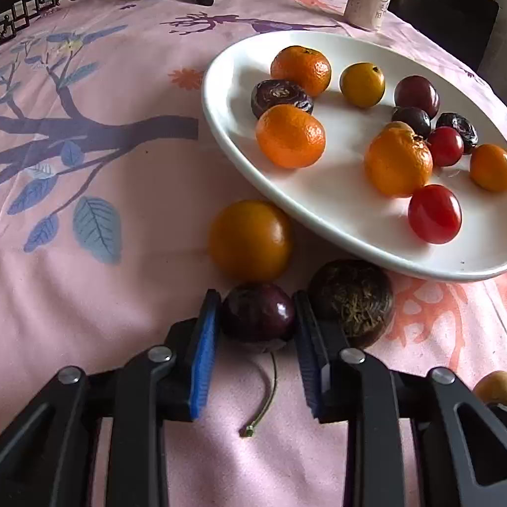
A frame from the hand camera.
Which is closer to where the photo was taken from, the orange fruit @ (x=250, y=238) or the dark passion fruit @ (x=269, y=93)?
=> orange fruit
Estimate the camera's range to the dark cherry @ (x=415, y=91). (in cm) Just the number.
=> 19.9
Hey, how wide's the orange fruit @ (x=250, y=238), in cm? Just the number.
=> 3.3
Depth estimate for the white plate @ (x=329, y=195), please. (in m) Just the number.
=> 0.161
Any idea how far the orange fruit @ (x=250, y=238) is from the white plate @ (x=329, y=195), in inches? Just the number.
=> 2.6
